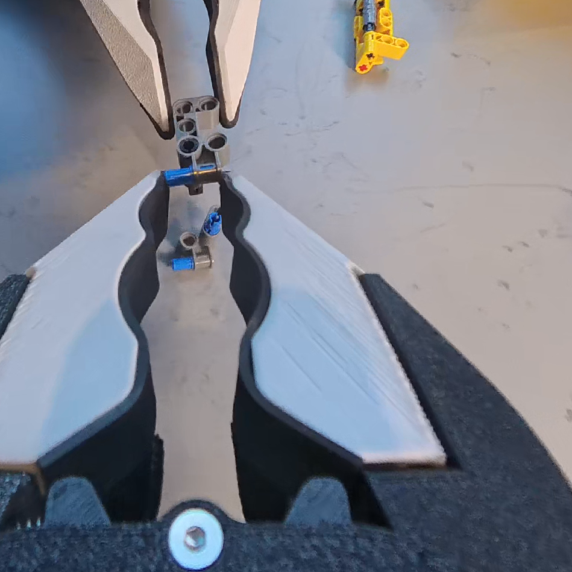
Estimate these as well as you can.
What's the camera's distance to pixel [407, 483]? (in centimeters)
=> 6.8cm.
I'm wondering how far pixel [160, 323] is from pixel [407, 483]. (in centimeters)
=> 12.9cm.
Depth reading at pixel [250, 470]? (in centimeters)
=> 17.2cm.
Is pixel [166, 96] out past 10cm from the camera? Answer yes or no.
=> Yes.
